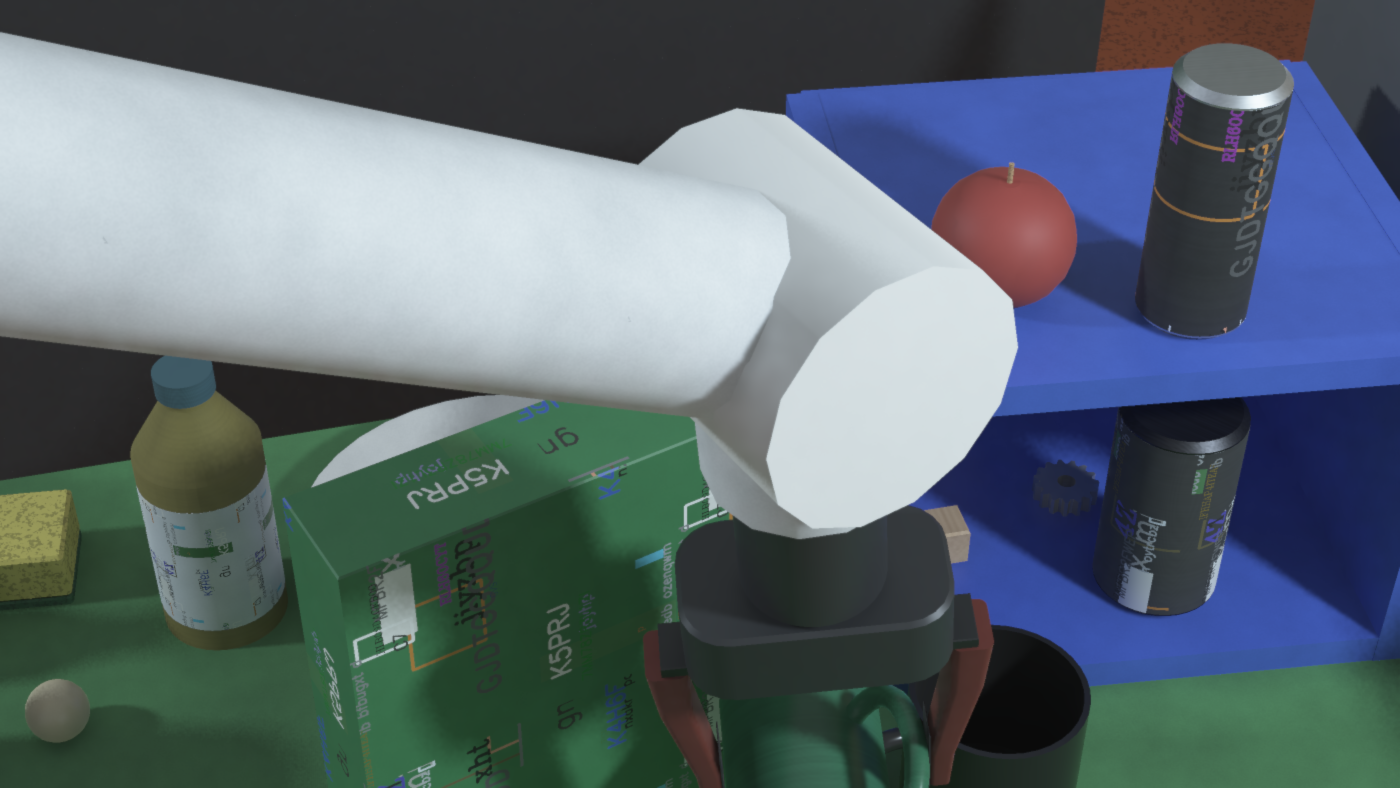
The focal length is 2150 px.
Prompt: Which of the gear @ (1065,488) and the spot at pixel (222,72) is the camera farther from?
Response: the spot at pixel (222,72)

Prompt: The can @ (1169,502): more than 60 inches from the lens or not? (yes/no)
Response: no

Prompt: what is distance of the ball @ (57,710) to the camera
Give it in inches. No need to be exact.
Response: 42 inches

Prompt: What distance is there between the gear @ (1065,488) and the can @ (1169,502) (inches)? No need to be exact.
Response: 5 inches

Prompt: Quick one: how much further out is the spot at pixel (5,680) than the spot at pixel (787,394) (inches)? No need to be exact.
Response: 20 inches

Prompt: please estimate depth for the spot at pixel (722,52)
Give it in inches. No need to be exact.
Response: 62 inches

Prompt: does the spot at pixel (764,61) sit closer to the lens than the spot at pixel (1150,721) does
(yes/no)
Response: no

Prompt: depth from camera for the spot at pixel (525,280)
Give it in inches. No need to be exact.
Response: 23 inches

